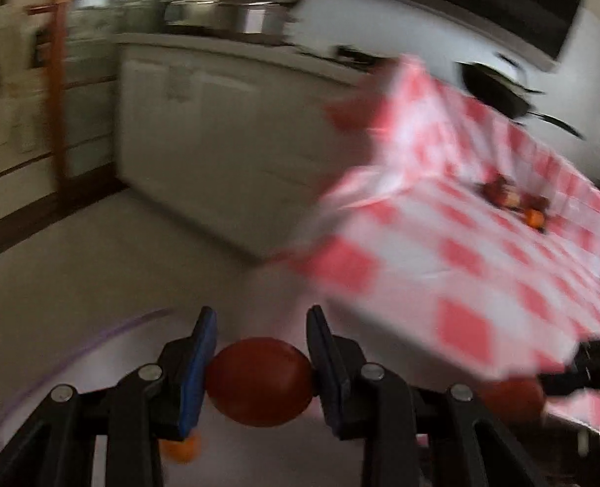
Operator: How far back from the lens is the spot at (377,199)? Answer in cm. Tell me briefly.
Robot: Roughly 32.0 cm.
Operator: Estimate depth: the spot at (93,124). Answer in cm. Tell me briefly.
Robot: Estimated at 110.8 cm.
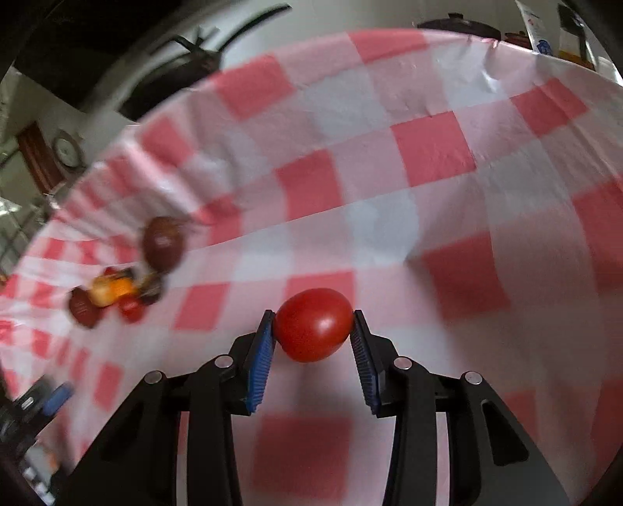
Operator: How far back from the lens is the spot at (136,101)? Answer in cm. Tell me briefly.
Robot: Roughly 34.2 cm.
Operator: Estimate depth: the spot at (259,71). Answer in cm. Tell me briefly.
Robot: Estimated at 14.2 cm.
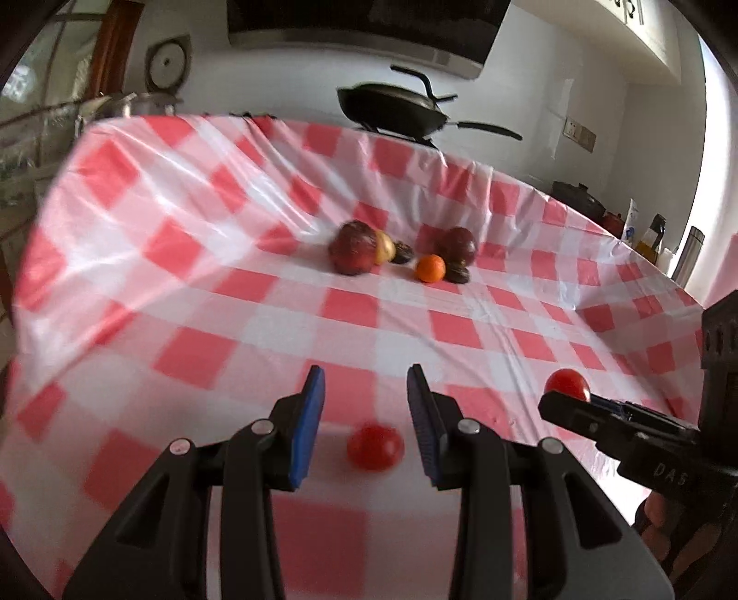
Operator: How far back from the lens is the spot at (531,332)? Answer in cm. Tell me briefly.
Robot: Roughly 33.1 cm.
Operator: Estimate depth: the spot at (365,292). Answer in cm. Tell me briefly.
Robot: Estimated at 31.8 cm.
